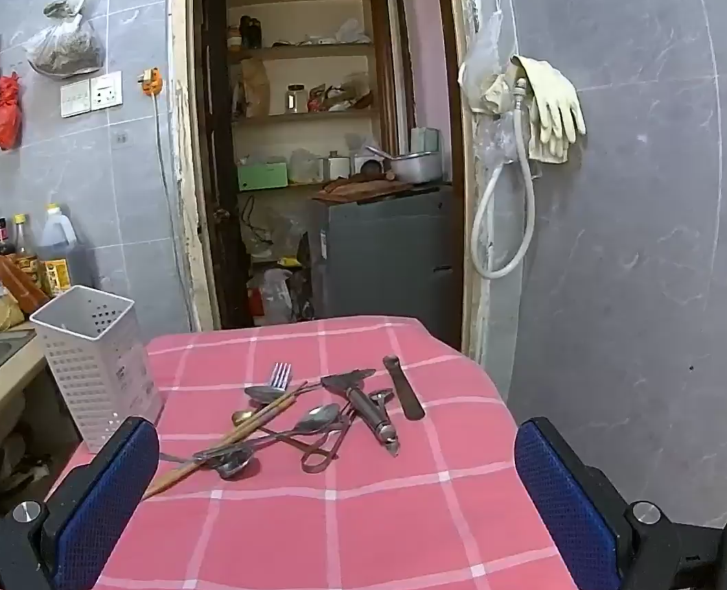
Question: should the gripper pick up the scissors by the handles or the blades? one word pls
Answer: handles

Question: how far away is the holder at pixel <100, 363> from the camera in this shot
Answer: Roughly 13 inches

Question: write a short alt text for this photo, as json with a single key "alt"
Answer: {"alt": "a pile of cutlery and kitchen tools on a pink checked tablecloth, with gripper fingers on either side and a doorway with shelves behind"}

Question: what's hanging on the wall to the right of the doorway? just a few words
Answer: pale rubber gloves, a white hose, plastic bags

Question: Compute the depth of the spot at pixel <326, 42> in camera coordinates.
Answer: Roughly 76 inches

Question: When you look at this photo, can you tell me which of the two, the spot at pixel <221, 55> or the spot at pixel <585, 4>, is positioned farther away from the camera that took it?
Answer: The spot at pixel <221, 55>

